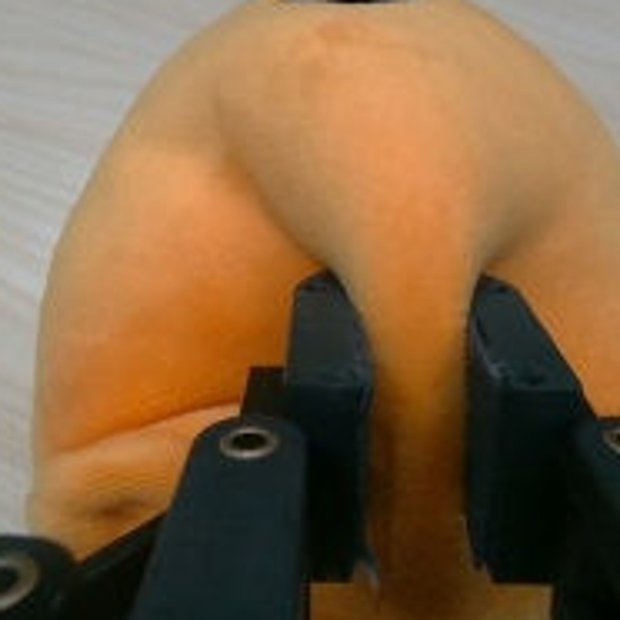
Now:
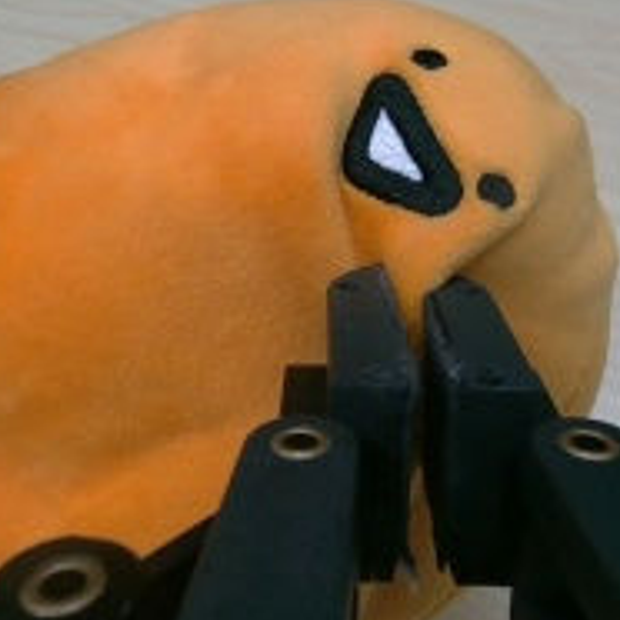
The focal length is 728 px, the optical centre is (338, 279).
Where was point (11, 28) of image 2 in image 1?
out of view
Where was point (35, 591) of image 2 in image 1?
on the gripper
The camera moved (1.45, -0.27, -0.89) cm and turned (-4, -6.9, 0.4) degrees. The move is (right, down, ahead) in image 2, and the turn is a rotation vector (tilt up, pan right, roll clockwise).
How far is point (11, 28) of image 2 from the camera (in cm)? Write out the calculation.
Match in image 1: out of view, so can't triangulate
Estimated depth: about 34.3 cm
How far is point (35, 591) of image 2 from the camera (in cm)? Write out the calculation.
Match in image 1: it moves with the camera, so can't triangulate
Estimated depth: about 4.9 cm
